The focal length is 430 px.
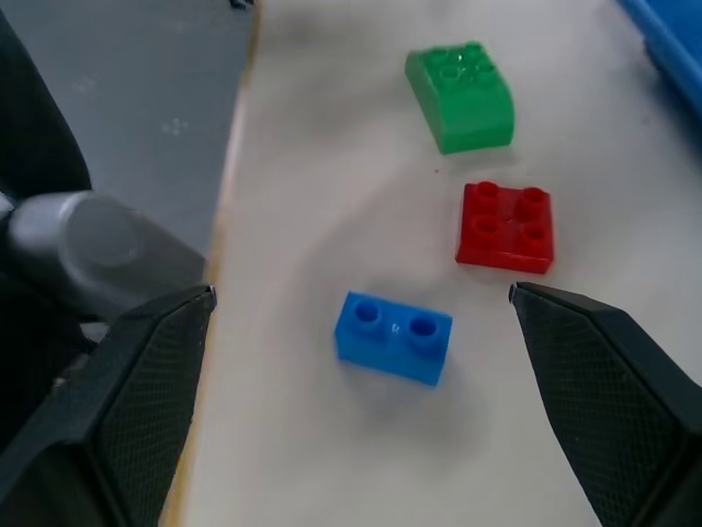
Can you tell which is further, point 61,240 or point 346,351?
point 61,240

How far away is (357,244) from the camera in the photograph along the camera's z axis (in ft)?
0.60

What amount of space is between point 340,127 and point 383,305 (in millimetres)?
115

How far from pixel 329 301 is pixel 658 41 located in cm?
19.3

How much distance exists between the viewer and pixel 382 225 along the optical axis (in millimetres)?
188

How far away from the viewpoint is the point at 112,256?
12.26 inches

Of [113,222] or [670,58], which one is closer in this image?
[670,58]

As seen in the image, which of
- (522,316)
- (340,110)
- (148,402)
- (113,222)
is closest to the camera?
(148,402)

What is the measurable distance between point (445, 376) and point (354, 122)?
0.14 m

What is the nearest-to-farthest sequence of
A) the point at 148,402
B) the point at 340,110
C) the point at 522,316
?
1. the point at 148,402
2. the point at 522,316
3. the point at 340,110

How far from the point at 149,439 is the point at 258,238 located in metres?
0.13

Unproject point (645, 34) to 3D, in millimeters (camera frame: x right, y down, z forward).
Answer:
(146, -111, 208)

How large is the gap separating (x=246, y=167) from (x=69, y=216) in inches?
6.36

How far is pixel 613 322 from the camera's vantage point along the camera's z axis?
74 millimetres

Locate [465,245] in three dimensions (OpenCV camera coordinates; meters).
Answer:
(0.046, -0.007, 0.165)

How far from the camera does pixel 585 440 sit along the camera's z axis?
0.07m

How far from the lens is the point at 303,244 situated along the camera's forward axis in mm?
184

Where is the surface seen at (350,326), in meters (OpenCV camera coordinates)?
(0.002, 0.021, 0.139)

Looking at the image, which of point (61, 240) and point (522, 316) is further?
point (61, 240)

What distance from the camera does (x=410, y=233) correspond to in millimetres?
185

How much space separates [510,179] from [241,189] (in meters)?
0.12

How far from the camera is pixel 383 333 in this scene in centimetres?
13.8

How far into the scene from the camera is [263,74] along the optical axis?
0.25m
